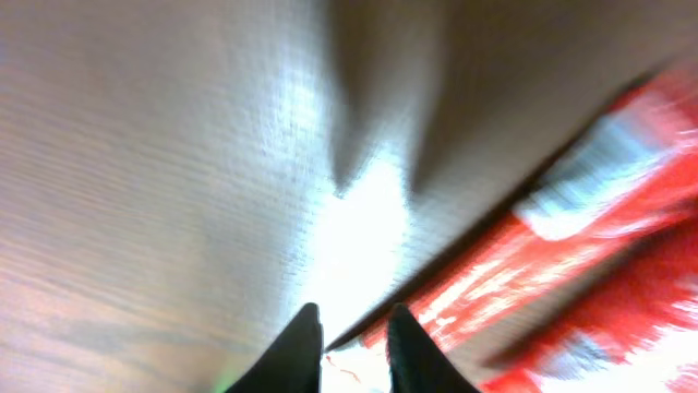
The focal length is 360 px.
Query: Looking at the image, is the packet seen at (x=524, y=251) situated on the gripper's left or right?
Result: Right.
Query: From the tips of the fingers, how far forward along the approach axis is the packet seen at (x=524, y=251) (cm)?
Result: 2.1 cm.
Query: How much should the hand move up or down, in its own frame, to line up with the packet seen at (x=524, y=251) (cm)?
Result: 0.8 cm up.
